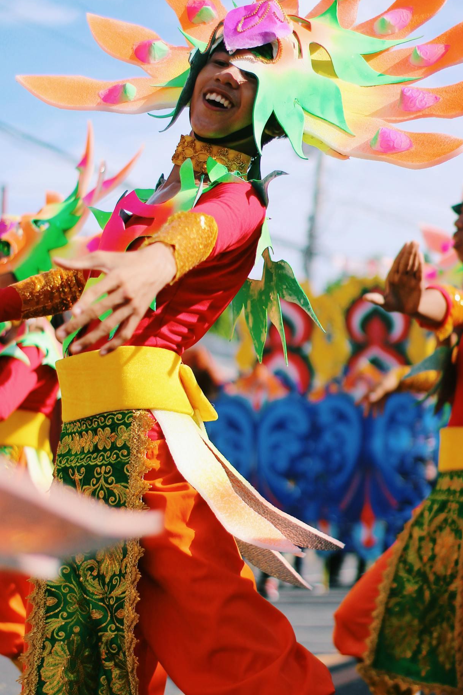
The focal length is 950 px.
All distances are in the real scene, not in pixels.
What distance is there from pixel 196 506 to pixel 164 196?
0.74 meters

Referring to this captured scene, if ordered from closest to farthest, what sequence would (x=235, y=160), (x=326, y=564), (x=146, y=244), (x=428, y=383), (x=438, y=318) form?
(x=146, y=244) < (x=235, y=160) < (x=438, y=318) < (x=428, y=383) < (x=326, y=564)

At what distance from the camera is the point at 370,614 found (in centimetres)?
328

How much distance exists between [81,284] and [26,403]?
1.63 meters

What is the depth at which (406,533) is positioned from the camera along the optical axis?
3.39m

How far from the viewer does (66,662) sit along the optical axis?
202 centimetres

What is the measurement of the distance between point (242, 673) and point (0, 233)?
2734 mm

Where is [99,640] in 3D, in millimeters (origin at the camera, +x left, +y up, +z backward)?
(283, -629, -2055)

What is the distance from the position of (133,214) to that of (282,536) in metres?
0.83

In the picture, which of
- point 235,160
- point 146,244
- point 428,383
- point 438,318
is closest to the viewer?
point 146,244

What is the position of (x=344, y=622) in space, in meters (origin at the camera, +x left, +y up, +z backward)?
(-0.40, -0.96, -3.34)

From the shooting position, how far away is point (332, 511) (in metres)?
9.32

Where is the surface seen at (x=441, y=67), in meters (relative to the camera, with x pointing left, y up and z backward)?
(-0.54, 0.72, -2.43)

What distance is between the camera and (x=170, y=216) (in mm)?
2032

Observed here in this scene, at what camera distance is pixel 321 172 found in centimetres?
1976

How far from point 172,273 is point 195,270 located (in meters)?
0.34

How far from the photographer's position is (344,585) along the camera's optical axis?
9.78m

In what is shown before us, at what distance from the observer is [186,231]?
187cm

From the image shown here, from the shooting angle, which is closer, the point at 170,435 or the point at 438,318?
the point at 170,435

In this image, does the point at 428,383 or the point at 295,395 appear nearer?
the point at 428,383

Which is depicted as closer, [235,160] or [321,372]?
[235,160]

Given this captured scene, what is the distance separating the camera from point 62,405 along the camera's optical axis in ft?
7.21

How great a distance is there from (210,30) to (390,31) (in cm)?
48
